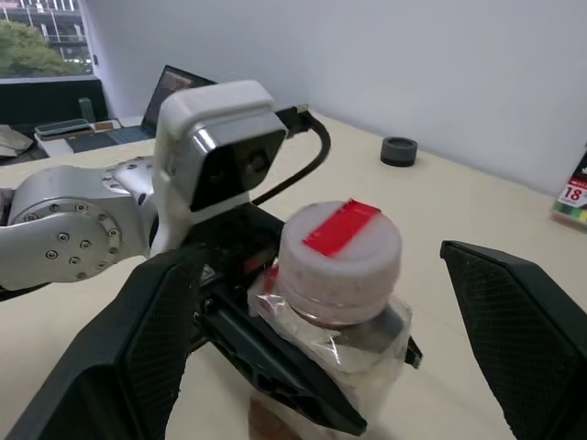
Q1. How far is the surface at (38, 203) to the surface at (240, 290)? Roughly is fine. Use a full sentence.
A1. The distance of the surface at (38, 203) from the surface at (240, 290) is about 124 mm.

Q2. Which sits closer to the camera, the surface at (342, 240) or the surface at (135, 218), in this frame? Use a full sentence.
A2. In the comparison between the surface at (342, 240) and the surface at (135, 218), the closer to the camera is the surface at (342, 240).

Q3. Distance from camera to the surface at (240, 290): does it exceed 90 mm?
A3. yes

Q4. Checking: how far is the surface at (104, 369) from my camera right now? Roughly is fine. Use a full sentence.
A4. In this image, the depth of the surface at (104, 369) is roughly 57 mm.

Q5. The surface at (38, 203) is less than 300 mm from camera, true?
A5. yes

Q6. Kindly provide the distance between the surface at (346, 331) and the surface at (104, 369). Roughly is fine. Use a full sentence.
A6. As the crow flies, the surface at (346, 331) to the surface at (104, 369) is 82 mm.

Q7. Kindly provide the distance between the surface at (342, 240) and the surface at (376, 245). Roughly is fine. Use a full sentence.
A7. The segment joining the surface at (342, 240) and the surface at (376, 245) has a length of 11 mm.

